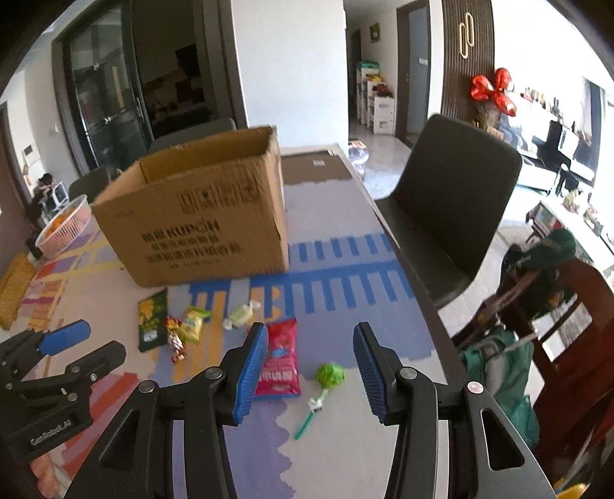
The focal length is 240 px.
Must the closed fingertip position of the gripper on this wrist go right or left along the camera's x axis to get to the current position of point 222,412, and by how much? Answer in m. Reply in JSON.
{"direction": "left", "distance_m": 0.029}

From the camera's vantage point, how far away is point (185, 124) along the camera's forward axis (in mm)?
2586

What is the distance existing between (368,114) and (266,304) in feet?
12.40

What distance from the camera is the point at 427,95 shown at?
1.81 meters

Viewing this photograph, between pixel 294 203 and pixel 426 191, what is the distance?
0.45 m

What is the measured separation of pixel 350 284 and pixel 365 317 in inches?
1.89

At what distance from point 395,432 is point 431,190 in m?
0.65

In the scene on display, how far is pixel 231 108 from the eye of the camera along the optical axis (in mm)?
1169

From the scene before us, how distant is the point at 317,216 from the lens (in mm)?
374

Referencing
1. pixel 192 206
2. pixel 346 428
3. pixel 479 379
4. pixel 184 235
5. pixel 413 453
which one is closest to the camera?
pixel 413 453

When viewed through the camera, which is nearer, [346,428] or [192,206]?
[346,428]

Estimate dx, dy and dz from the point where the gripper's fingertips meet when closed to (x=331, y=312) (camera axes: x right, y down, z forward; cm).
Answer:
(2.1, 1.5, 12.1)

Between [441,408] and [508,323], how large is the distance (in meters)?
0.45

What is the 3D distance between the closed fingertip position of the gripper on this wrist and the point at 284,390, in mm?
95

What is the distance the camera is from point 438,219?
60.7 centimetres

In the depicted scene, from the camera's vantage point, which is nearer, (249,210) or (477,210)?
(249,210)

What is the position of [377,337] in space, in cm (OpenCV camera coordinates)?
(6.8, 7.4, 22.5)

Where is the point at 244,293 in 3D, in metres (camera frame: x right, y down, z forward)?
(-0.080, 0.034, 0.276)

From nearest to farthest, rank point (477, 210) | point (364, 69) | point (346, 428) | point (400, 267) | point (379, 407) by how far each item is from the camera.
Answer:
point (379, 407), point (346, 428), point (400, 267), point (477, 210), point (364, 69)

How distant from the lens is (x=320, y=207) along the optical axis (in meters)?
0.39

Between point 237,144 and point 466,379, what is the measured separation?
39.9 cm

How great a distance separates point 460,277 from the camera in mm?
542

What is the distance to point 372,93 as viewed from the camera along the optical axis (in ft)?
9.21

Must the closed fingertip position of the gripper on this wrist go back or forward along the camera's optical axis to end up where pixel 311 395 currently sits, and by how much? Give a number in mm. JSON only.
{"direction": "forward", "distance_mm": 60}

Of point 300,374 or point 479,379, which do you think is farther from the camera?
point 479,379

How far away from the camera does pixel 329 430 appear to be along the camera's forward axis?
0.17 m

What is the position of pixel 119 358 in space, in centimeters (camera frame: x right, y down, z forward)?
(-13.5, 6.6, 11.6)
